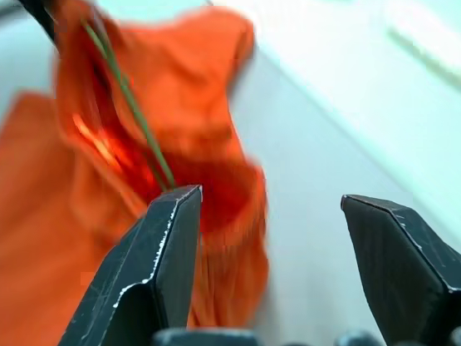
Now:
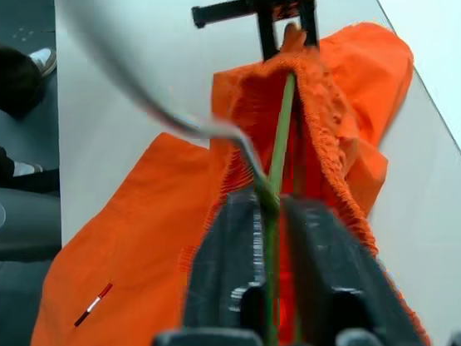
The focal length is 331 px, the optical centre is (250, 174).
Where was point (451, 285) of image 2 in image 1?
hidden
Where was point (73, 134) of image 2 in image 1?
out of view
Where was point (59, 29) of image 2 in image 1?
out of view
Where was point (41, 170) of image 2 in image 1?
out of view
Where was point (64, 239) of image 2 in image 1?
out of view
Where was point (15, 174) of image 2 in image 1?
out of view
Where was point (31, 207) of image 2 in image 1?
out of view
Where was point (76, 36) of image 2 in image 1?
out of view
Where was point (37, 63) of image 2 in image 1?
out of view
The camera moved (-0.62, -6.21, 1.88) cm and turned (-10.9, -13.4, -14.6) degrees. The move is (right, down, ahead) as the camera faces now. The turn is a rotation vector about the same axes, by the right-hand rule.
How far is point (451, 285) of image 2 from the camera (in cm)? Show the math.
Same point in image 1: hidden, so can't triangulate
Depth ≈ 26.9 cm
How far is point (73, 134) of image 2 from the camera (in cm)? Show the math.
Same point in image 1: out of view, so can't triangulate
Depth ≈ 29.5 cm
